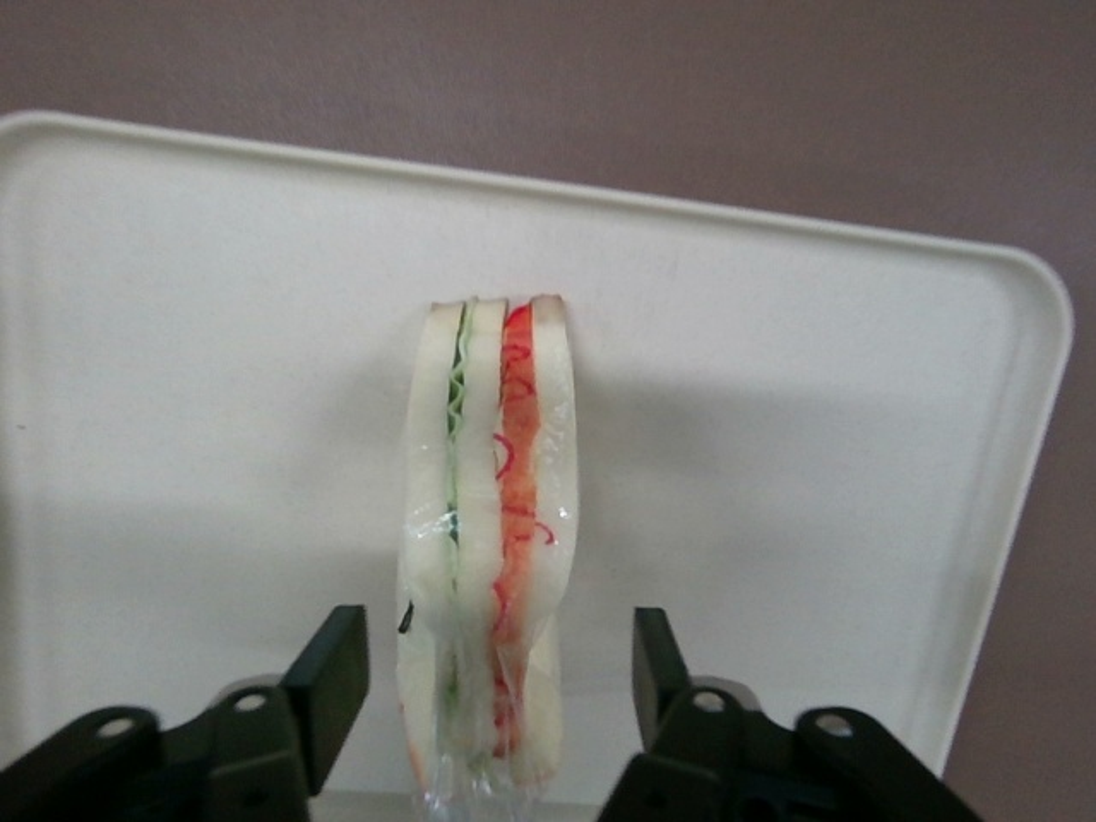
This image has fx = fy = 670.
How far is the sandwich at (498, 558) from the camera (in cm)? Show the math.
True size ≈ 4.5 cm
Edges: (400, 553), (573, 562)
Apparent size = sqrt((573 - 400)^2 + (562 - 553)^2) = 173 px
Distance from the camera = focal length * true size / apparent size = 670 * 4.5 / 173 = 17.4 cm
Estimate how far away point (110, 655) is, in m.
0.249
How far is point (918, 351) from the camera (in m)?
0.239
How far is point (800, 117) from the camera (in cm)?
21.9
